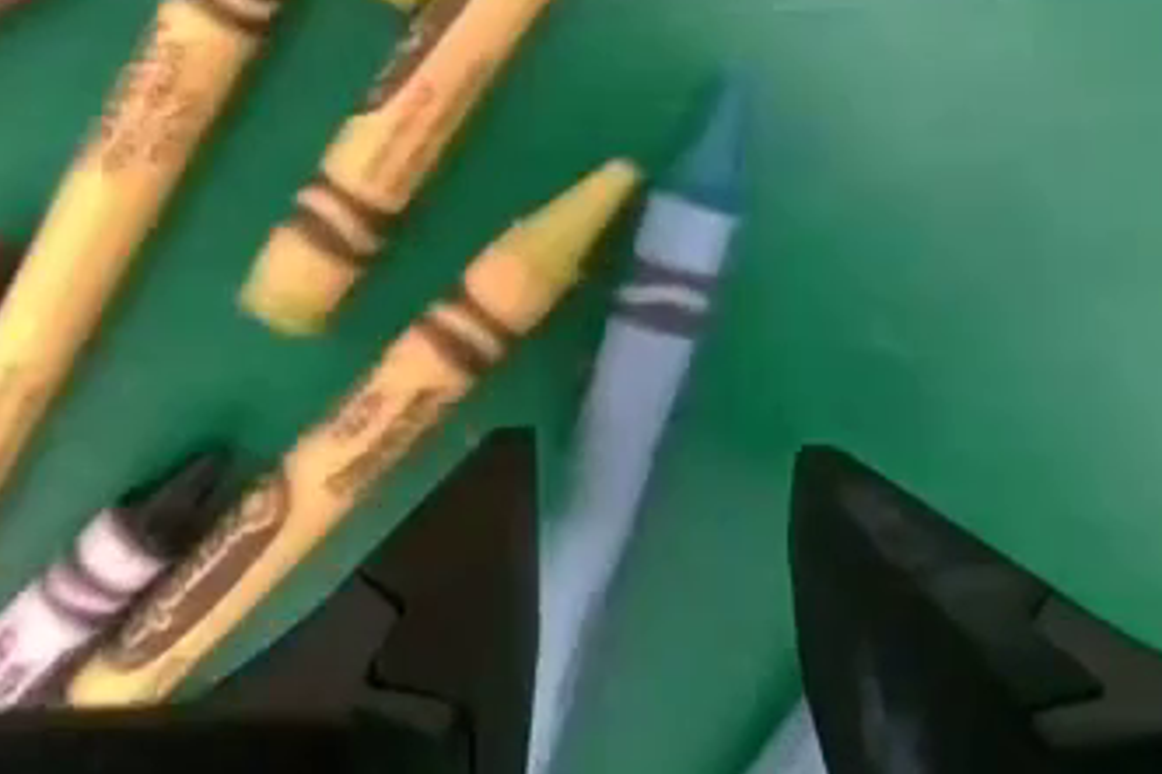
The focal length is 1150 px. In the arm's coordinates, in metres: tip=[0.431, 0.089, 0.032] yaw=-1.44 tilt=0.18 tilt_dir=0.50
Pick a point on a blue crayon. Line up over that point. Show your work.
Blue crayon: at (694, 211)
Spot straight below the gripper: (664, 491)
Gap right in the image ~ 0.002 m
Gap up in the image ~ 0.028 m
Image right, in the arm's axes = (cos(yaw), sin(yaw)) = (cos(-1.44), sin(-1.44)) = (0.130, -0.991)
Image up, in the arm's axes = (-sin(yaw), cos(yaw)) = (0.991, 0.130)
Move = gap right * image right + gap up * image up = 0.002 * (0.130, -0.991) + 0.028 * (0.991, 0.130) = (0.028, 0.002) m
Goal = tip + move = (0.431, 0.089) + (0.028, 0.002) = (0.459, 0.091) m
Length of the move = sqrt(0.028**2 + 0.002**2) = 0.028 m
Lined up before the move (within 0.02 m)? 0.028 >= 0.02, so no
